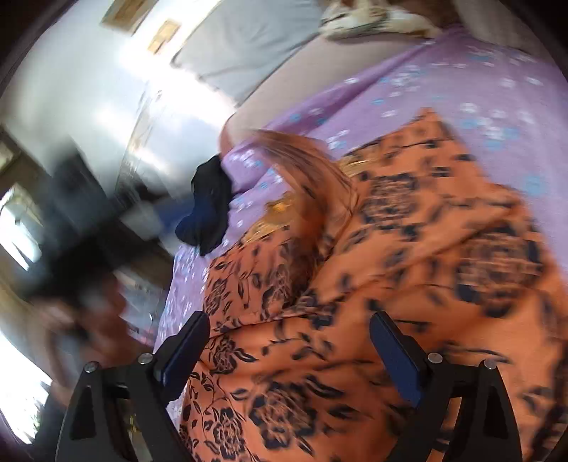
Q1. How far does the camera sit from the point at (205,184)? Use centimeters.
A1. The distance from the camera to the point at (205,184) is 69.2 centimeters.

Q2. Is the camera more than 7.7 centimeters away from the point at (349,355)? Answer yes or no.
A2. Yes.

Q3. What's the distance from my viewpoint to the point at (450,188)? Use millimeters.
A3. The point at (450,188) appears at a camera distance of 136 millimeters.

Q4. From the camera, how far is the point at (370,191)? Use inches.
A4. From where the picture was taken, the point at (370,191) is about 8.6 inches away.

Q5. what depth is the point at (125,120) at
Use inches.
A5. The z-distance from the camera to the point at (125,120) is 26.8 inches.

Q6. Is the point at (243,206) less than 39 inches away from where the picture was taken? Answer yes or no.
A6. Yes.

